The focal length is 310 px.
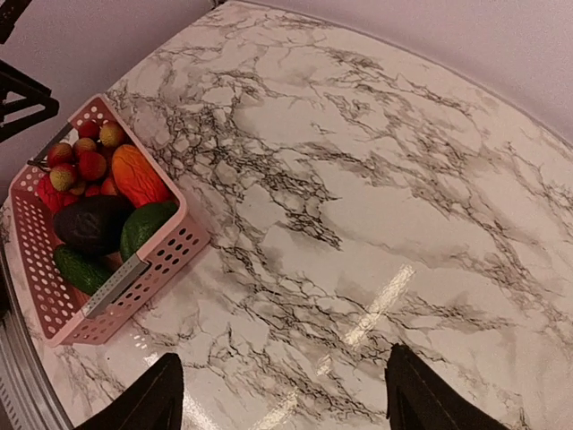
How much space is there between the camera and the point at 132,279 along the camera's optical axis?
248 mm

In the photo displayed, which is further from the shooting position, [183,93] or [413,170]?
[183,93]

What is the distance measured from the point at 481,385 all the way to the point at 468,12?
44.9cm

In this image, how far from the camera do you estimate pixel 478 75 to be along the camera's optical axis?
366 millimetres

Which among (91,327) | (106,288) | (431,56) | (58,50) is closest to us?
(106,288)

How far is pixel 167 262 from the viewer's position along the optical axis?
294mm

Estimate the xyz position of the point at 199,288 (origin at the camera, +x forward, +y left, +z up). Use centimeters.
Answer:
(31.1, 8.4, -8.0)

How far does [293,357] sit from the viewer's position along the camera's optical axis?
0.865 ft

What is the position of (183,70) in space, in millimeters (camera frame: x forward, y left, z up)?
(493, 171, 252)

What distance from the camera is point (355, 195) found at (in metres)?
0.323

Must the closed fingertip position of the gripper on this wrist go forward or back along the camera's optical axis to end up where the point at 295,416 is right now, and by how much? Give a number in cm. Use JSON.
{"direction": "forward", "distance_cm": 14.5}

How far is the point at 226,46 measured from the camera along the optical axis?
19.69 inches

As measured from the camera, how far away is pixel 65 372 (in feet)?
0.958

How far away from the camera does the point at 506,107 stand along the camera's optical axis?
335mm

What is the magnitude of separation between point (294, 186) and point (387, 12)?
0.341m

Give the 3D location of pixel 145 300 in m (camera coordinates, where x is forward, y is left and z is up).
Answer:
(0.308, 0.146, -0.096)

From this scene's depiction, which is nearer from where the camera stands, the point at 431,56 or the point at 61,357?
the point at 61,357

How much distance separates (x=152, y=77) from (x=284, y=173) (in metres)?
0.353

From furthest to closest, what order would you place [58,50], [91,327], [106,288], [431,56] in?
[58,50] > [431,56] > [91,327] > [106,288]

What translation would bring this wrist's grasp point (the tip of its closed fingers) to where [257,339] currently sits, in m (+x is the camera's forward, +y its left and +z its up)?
(0.184, 0.022, -0.070)

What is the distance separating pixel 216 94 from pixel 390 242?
328mm

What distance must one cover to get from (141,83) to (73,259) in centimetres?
35.8

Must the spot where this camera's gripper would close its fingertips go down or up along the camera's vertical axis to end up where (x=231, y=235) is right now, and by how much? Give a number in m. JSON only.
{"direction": "up", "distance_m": 0.027}

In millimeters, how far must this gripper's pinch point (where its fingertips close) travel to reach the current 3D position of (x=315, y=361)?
188

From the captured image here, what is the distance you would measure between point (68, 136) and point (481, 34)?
70.6 centimetres

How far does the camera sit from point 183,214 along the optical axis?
0.830 feet

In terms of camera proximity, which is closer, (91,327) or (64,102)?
(91,327)
